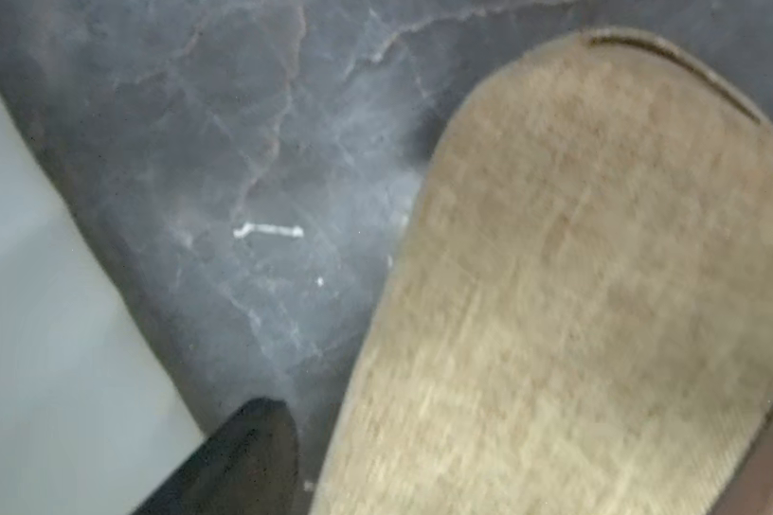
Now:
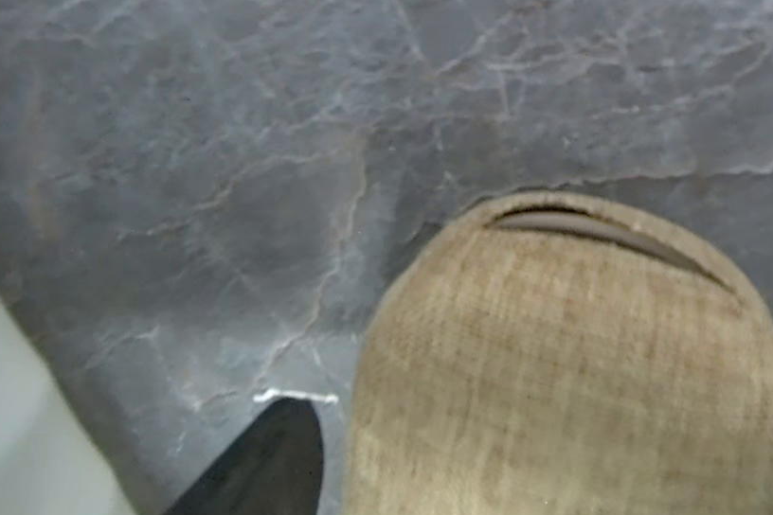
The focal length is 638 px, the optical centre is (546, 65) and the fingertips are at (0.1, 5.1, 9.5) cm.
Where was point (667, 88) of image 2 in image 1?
out of view
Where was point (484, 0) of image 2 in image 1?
out of view
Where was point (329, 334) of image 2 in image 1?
[289, 169]
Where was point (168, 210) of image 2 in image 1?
[150, 59]
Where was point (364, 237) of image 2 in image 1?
[309, 75]
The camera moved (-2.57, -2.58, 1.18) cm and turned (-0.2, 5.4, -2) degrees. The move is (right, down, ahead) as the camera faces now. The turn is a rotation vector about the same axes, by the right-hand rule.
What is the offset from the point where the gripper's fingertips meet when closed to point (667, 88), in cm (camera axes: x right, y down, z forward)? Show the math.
Match in image 1: out of view, so can't triangulate
Estimated depth ≈ 9.1 cm
Right of the camera = (x − centre x) × depth ÷ focal length = (667 − 546) × 9.1 ÷ 638 = 1.7 cm
Down from the camera = (y − centre y) × depth ÷ focal length = (88 − 65) × 9.1 ÷ 638 = 0.3 cm
From the fingertips = (right, down, depth) − fingertips = (1.7, 0.3, 9.1) − (0.1, 5.1, 9.5) = (1.6, -4.8, -0.4) cm
Between the fingers? no
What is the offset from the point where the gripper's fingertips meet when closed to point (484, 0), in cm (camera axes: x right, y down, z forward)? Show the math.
Match in image 1: out of view, so can't triangulate
Estimated depth ≈ 8.8 cm
Right of the camera = (x − centre x) × depth ÷ focal length = (484 − 546) × 8.8 ÷ 638 = -0.9 cm
Down from the camera = (y − centre y) × depth ÷ focal length = (0 − 65) × 8.8 ÷ 638 = -0.9 cm
From the fingertips = (right, down, depth) − fingertips = (-0.9, -0.9, 8.8) − (0.1, 5.1, 9.5) = (-1.0, -6.0, -0.7) cm
Between the fingers? no
